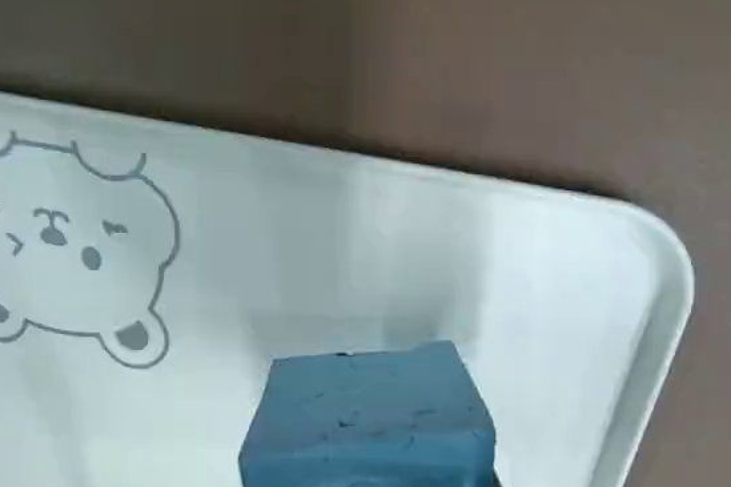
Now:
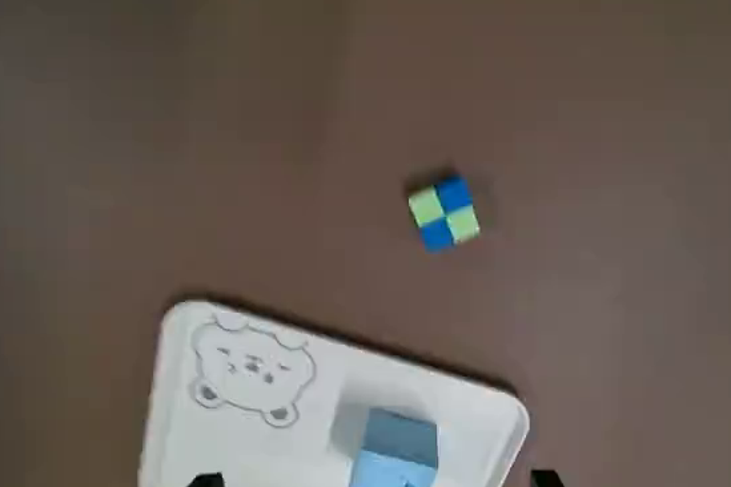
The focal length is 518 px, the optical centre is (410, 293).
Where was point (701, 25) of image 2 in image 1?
out of view
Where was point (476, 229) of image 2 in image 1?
out of view
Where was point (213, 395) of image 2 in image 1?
[3, 313]
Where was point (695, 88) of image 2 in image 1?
out of view
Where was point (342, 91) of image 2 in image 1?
out of view
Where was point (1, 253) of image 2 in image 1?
out of view
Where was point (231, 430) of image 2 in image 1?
[56, 386]
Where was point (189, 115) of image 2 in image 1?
out of view
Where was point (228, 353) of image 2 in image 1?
out of view
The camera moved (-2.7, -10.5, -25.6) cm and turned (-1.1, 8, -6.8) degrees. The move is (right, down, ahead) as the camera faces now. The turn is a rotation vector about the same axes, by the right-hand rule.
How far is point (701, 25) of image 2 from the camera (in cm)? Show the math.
Same point in image 1: out of view, so can't triangulate
Estimated depth ≈ 34.2 cm
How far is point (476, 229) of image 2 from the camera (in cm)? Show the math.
Same point in image 1: out of view, so can't triangulate
Estimated depth ≈ 37.3 cm
